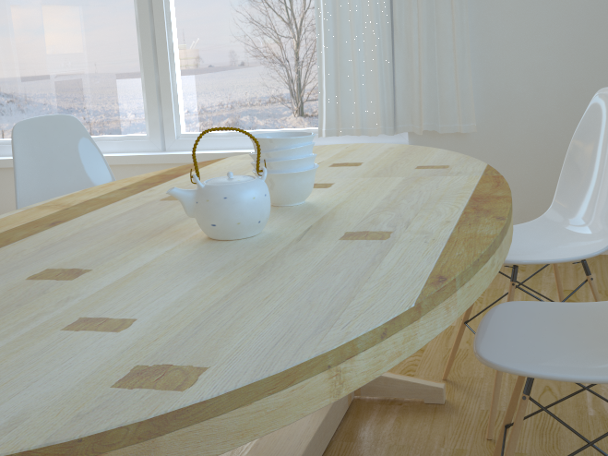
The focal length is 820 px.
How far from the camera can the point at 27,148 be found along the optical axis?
2677 millimetres

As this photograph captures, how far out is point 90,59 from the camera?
4515 mm

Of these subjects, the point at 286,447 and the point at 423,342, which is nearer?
the point at 423,342

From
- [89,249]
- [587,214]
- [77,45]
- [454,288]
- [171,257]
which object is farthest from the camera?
[77,45]

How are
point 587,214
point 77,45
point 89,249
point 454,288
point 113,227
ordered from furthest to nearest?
point 77,45, point 587,214, point 113,227, point 89,249, point 454,288

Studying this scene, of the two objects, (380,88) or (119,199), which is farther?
(380,88)

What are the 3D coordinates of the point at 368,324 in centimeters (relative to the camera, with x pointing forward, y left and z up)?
(106, -8, -12)

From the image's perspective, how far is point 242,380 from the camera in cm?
92

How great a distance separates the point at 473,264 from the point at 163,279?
1.62 feet

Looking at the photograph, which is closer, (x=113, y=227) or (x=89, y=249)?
(x=89, y=249)

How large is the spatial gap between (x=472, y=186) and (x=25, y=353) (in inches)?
45.0

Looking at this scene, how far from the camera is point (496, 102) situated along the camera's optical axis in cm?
382

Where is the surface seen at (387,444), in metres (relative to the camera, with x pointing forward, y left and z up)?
(2.27, -0.23, -0.58)

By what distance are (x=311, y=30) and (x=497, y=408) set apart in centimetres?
234

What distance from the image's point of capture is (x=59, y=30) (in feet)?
14.9

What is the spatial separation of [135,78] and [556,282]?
2755mm

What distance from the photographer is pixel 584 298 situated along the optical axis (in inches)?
128

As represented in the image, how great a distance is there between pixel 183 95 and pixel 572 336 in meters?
3.10

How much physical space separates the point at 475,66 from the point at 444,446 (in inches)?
83.4

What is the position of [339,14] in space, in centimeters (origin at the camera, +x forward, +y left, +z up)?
(384, -17, 102)

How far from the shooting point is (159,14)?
4.29 meters

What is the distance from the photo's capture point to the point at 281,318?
1.11 metres

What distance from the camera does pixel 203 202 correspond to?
1.54 m
